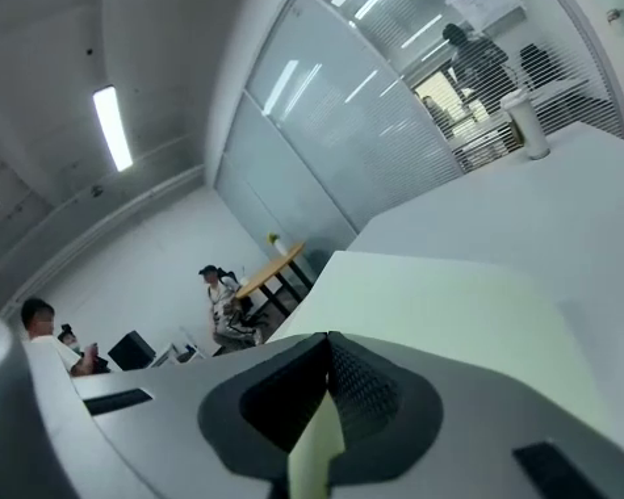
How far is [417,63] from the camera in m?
0.78

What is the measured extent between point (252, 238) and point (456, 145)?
3270mm

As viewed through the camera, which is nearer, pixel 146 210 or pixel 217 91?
pixel 217 91

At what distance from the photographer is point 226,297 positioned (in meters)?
2.52

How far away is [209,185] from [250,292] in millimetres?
2411

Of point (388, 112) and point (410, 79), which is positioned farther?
point (388, 112)

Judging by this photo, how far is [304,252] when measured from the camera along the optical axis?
2.75m

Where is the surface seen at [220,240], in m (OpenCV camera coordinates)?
(-1.585, -0.133, 3.295)

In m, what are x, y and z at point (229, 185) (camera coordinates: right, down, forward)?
(-1.317, -0.989, 2.950)

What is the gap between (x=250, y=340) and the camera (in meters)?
2.50

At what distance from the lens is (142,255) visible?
8.849ft

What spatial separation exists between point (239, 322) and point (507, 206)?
2864 mm

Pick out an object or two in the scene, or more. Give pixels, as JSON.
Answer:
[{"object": "cover", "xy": [453, 305]}]

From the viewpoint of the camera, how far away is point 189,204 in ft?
10.31

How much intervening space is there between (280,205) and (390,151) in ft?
5.02

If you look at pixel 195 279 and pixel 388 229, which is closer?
pixel 388 229

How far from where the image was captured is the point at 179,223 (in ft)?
9.94

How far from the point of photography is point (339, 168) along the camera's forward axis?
1.59 metres
